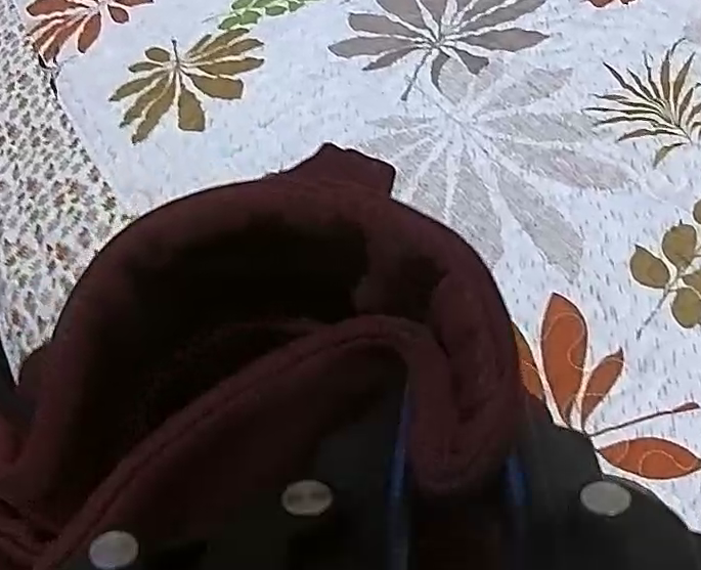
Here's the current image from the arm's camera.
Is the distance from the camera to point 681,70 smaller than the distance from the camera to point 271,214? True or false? False
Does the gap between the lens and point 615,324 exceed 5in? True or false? True
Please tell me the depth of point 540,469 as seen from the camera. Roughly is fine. 4in
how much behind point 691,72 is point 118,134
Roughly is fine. 4in
